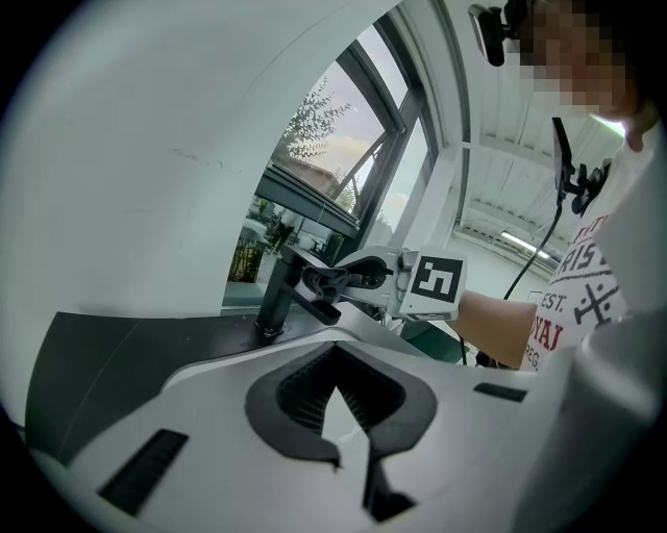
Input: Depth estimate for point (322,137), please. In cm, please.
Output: 63.6 cm
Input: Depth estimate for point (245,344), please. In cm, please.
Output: 24.6 cm
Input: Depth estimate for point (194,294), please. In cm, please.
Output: 24.0 cm
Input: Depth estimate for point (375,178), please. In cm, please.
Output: 96.2 cm
